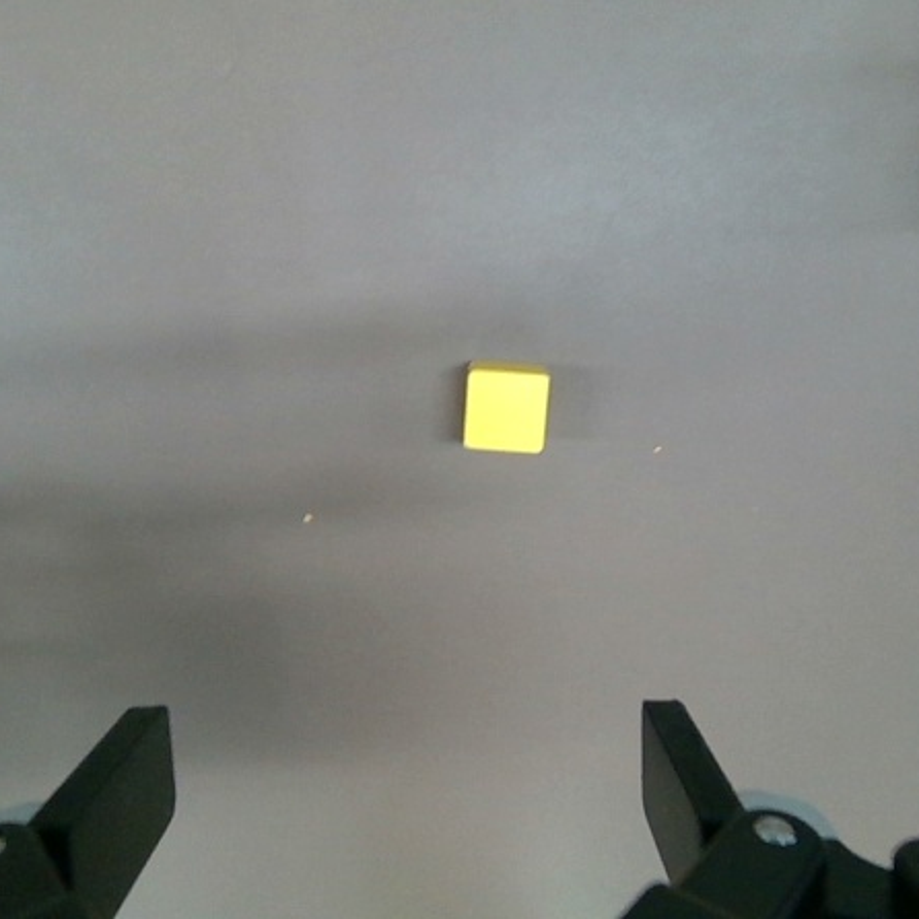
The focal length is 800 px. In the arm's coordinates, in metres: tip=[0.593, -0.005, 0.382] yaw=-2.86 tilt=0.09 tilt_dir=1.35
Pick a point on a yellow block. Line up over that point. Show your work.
Yellow block: pixel (507, 406)
Where the gripper would land: (462, 414)
Error right in the picture ≈ 0.029 m
Error up in the picture ≈ 0.005 m
Picture right, in the arm's axes = (cos(yaw), sin(yaw)) = (cos(-2.86), sin(-2.86)) = (-0.961, -0.278)
Picture up, in the arm's axes = (-sin(yaw), cos(yaw)) = (0.278, -0.961)
Move = error right * picture right + error up * picture up = 0.029 * (-0.961, -0.278) + 0.005 * (0.278, -0.961) = (-0.026, -0.013) m
Goal = tip + move = (0.593, -0.005) + (-0.026, -0.013) = (0.567, -0.018) m
Distance to move = sqrt((-0.026)^2 + (-0.013)^2) = 0.029 m
Already lined up (within 0.02 m)? 0.029 >= 0.02, so no
